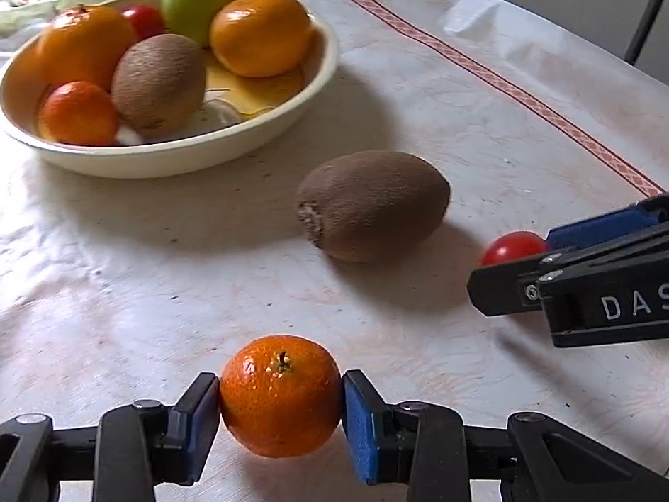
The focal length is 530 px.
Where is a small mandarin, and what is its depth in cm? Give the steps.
Position in the image: (281, 395)
Opposite edges: (280, 335), (280, 459)
Span in the image = 459 - 335 = 124 px
Real span ~ 3.4 cm
Distance = focal length * real span / span in the image = 530 * 3.4 / 124 = 14.5 cm
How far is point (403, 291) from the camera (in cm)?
21.1
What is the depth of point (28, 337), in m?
0.20
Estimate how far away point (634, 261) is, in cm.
9.9
